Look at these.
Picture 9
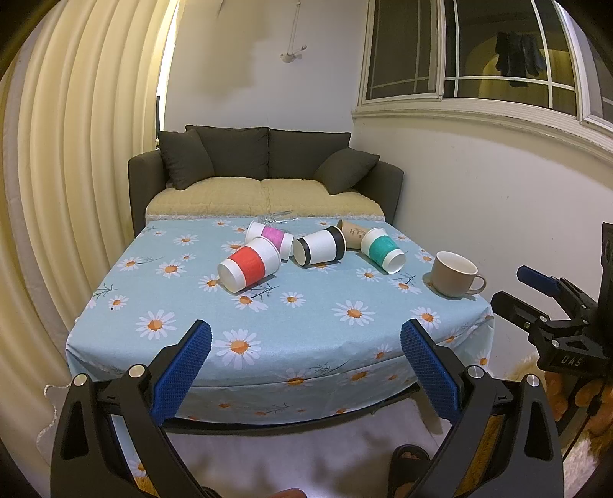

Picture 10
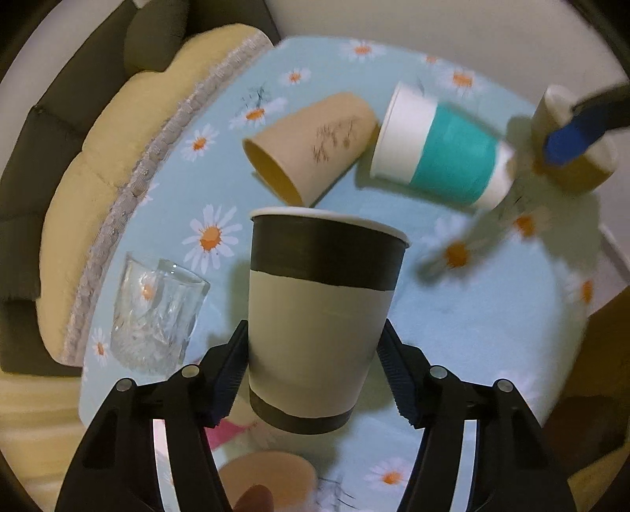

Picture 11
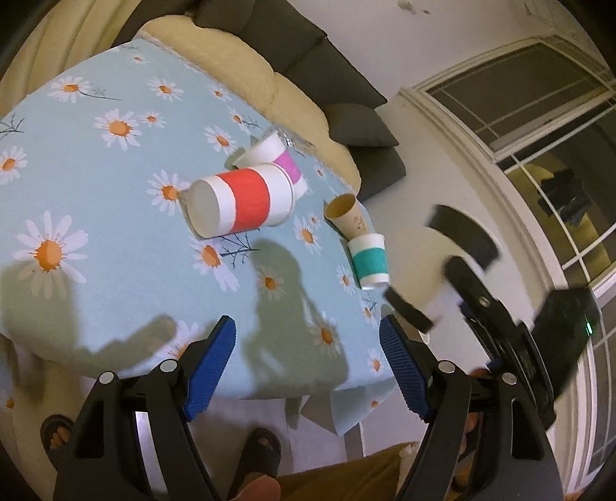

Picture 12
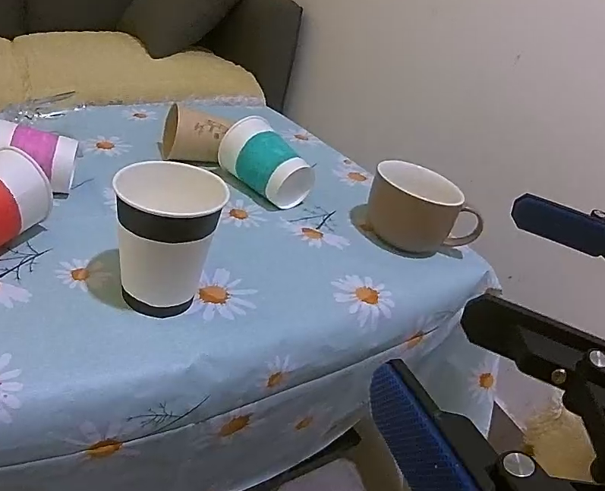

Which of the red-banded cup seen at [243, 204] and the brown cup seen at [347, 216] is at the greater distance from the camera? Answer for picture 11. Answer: the brown cup
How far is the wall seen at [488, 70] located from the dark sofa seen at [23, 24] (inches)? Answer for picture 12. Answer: 49.8 inches
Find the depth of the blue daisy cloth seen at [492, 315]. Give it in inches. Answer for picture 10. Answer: 5.6 inches
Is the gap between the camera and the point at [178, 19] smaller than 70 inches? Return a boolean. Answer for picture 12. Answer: true
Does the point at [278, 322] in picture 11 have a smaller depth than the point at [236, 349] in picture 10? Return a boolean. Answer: false
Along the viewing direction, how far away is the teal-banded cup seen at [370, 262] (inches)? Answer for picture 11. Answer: 16.6 inches
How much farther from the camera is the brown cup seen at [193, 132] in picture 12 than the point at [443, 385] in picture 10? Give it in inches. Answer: 17.2 inches
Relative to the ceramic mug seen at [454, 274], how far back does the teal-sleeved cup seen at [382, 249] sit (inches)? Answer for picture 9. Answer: 3.6 inches
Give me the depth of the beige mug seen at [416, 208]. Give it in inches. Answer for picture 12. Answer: 17.7 inches
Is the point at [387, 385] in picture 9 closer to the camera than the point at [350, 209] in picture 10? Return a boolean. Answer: false
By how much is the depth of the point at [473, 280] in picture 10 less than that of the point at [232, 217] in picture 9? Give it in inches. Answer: 32.2 inches
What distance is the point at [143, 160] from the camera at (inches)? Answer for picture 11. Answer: 7.1 inches
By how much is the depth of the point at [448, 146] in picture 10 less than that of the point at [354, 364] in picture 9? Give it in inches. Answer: 7.7 inches
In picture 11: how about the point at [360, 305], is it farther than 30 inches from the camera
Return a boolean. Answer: false
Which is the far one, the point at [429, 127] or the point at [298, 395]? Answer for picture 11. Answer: the point at [429, 127]
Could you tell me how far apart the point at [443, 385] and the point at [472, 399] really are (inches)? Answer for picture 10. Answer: 0.5 inches
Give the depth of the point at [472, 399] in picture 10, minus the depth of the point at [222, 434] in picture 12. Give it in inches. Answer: -11.0 inches
